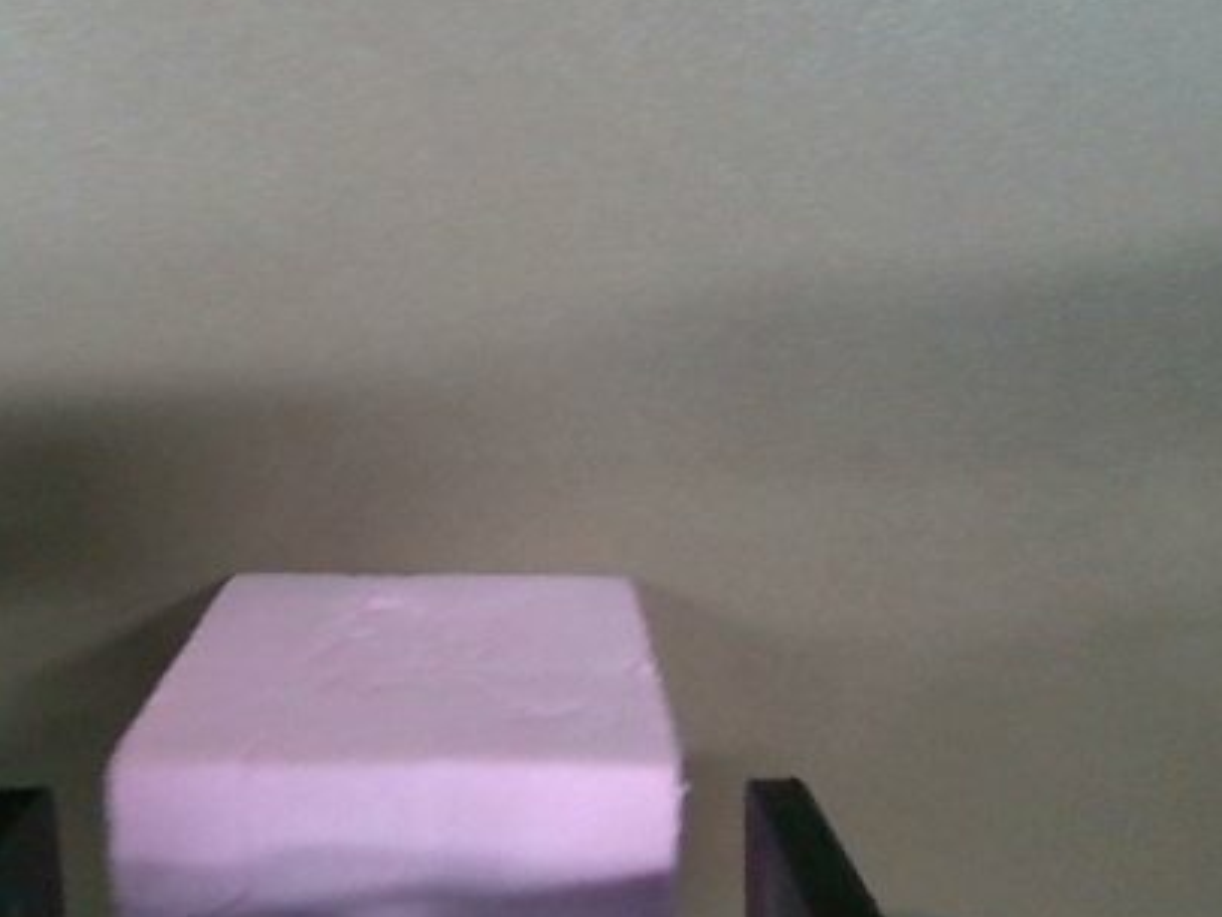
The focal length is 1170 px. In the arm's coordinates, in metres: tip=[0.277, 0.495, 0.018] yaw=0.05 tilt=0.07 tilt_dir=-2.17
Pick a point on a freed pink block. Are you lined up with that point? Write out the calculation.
Freed pink block: pixel (393, 837)
Where the gripper would land: (407, 797)
Error right in the image ≈ 0.002 m
Error up in the image ≈ 0.013 m (measured in the arm's xy plane; from this camera angle, the point appears below the landing spot)
Image right, in the arm's axes = (cos(yaw), sin(yaw)) = (cos(0.05), sin(0.05)) = (0.999, 0.050)
Image up, in the arm's axes = (-sin(yaw), cos(yaw)) = (-0.050, 0.999)
Move = error right × image right + error up × image up = 0.002 × (0.999, 0.050) + 0.013 × (-0.050, 0.999) = (0.001, 0.013) m
Target = tip + move = (0.277, 0.495) + (0.001, 0.013) = (0.278, 0.508) m
Distance to move = √(0.001² + 0.013²) = 0.013 m
Lined up (within 0.02 m)? 0.013 < 0.02, so yes
